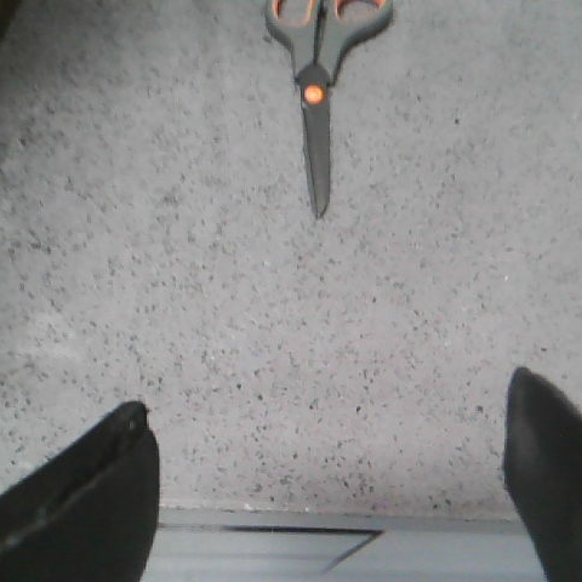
fingertip-to-scissors distance ... 11.6 inches
